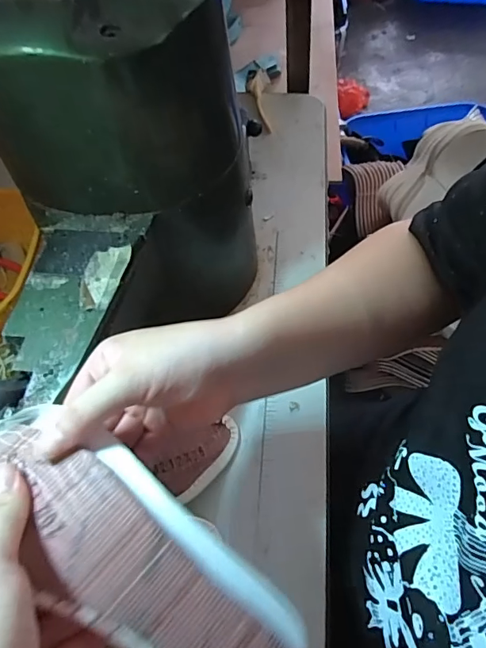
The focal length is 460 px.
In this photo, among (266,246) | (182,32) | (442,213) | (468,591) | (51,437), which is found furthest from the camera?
(266,246)

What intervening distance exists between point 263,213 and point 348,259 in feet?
0.92

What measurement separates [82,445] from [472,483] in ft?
0.69

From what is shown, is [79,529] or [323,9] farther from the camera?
[323,9]

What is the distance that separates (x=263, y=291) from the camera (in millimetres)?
549

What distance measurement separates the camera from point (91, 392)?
0.881 feet

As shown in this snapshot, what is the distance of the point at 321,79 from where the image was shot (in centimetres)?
112.9

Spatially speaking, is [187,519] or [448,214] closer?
[187,519]

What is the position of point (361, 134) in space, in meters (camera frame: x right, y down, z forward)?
(0.421, -0.658, 1.529)

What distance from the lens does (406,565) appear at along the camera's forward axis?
27.4cm

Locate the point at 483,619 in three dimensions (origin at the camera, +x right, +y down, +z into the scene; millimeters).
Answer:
(116, 140, 216)

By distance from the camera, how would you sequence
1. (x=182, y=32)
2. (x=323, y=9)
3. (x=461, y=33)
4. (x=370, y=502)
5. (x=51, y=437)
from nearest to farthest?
(x=51, y=437) < (x=182, y=32) < (x=370, y=502) < (x=323, y=9) < (x=461, y=33)

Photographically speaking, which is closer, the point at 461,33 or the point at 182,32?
the point at 182,32

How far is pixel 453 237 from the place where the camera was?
31.5 centimetres

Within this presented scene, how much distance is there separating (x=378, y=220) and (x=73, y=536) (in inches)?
37.12

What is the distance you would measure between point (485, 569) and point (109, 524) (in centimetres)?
18.7

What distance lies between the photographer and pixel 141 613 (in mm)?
243

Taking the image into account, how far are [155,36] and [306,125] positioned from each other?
46.8 cm

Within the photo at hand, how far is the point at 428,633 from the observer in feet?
0.79

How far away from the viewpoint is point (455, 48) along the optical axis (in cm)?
188.1

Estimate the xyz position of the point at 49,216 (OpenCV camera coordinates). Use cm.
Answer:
(-15.4, -8.9, 38.4)

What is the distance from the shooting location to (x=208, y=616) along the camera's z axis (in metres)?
0.25

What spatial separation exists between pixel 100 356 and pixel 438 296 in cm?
24.9
